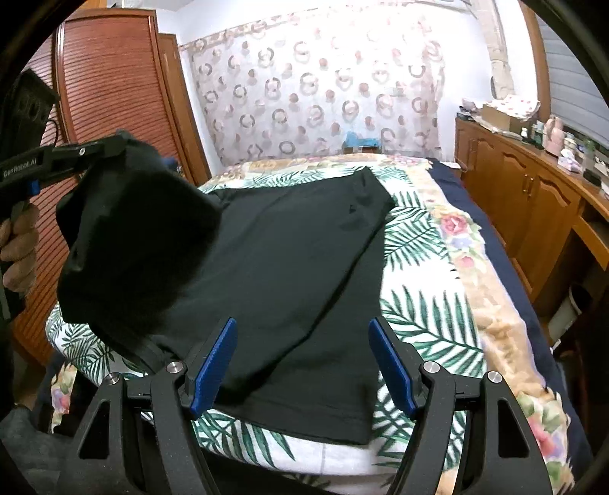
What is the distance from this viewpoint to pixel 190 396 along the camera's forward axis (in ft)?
0.206

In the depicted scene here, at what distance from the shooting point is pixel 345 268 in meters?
0.224

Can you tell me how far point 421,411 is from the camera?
0.058 m

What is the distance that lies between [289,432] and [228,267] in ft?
0.598

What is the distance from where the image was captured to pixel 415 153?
177.5cm

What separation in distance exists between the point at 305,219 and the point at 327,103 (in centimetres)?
198.0

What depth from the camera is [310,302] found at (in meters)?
0.203

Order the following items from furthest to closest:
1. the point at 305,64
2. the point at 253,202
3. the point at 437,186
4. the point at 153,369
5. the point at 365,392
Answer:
1. the point at 305,64
2. the point at 437,186
3. the point at 253,202
4. the point at 153,369
5. the point at 365,392

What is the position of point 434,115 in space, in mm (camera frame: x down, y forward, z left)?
(-1224, 1521, -1129)

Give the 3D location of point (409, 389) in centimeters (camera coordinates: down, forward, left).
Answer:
(4.3, 6.6, -3.6)

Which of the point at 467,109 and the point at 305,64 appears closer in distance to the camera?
the point at 467,109

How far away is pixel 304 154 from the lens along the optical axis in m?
2.104

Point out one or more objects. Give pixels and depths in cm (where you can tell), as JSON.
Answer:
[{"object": "slatted wooden wardrobe", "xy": [113, 95]}, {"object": "black garment", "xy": [288, 259], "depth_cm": 25.0}]

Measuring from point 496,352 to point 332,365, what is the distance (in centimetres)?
46.1

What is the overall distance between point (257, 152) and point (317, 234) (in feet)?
7.276

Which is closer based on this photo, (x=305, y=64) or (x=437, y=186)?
(x=437, y=186)

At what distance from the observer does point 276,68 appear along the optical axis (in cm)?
161.6

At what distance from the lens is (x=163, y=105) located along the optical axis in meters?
1.085
